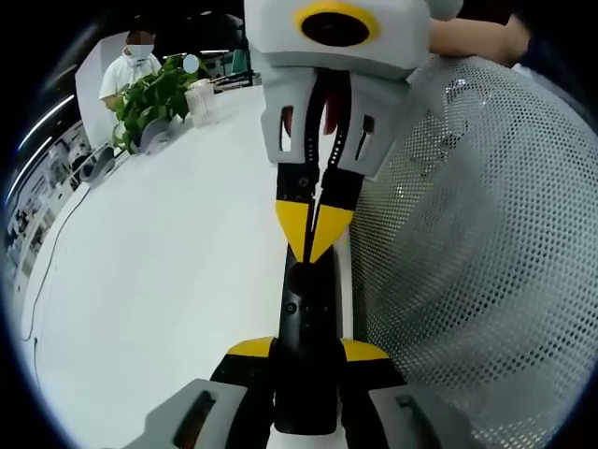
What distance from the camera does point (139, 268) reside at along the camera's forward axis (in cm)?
16.4

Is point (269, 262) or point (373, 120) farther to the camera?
point (269, 262)

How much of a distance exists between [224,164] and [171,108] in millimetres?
395

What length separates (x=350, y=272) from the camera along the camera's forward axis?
6.59 inches

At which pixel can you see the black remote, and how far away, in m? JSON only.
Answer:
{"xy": [304, 323], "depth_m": 0.126}

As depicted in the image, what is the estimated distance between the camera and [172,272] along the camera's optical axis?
0.164 meters

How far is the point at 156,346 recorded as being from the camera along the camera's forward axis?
0.379 feet

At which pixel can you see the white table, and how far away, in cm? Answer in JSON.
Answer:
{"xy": [159, 281], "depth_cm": 15.7}

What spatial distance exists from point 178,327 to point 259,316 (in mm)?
75

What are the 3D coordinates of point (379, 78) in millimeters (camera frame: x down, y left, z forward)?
(-84, -38, 73)

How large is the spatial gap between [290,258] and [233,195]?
12.7 centimetres

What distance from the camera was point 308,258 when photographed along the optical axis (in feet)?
0.505

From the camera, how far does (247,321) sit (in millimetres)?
139

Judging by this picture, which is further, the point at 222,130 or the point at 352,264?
the point at 222,130

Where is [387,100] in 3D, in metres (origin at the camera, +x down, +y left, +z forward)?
(-0.073, -0.042, 0.080)

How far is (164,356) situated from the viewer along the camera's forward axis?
111mm

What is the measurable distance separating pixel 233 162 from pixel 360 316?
0.285 m

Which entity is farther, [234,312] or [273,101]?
[234,312]

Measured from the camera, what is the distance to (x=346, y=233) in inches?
7.62

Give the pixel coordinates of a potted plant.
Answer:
(149,103)
